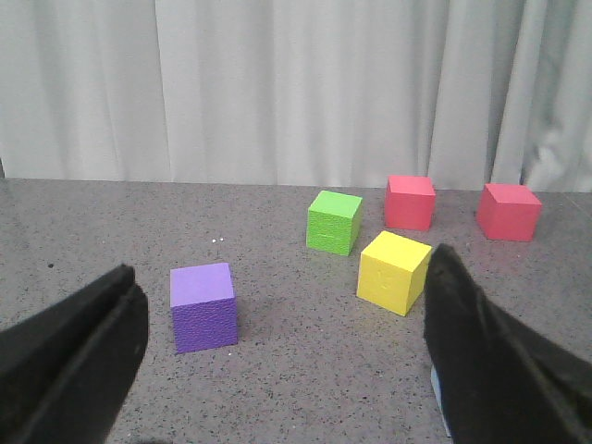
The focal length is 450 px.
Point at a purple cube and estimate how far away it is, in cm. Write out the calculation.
Position in the image: (202, 293)
Endpoints: (198, 266), (209, 348)
Apparent size = √((209 − 198)² + (348 − 266)²) = 83 px
Actual size ≈ 8.2 cm
Distance from the camera = focal length × actual size / apparent size = 450 × 8.2 / 83 = 44.5 cm
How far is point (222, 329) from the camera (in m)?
0.450
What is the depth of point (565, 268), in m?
0.590
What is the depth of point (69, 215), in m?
0.684
